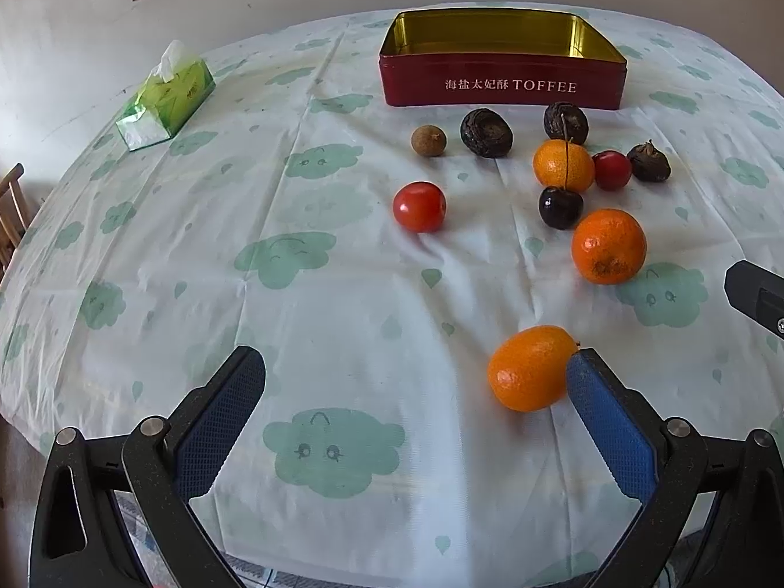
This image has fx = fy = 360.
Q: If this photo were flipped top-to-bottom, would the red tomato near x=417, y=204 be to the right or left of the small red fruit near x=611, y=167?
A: left
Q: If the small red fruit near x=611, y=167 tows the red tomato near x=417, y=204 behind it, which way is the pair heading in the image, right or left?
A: right
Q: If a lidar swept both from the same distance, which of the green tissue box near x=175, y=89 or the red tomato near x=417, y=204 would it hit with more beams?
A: the green tissue box
